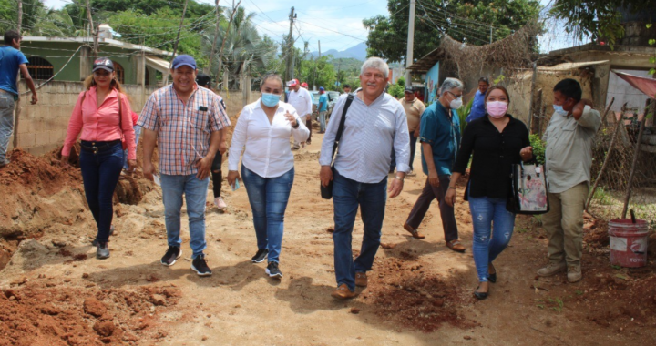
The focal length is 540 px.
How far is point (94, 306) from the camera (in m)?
3.953
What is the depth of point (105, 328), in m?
3.684
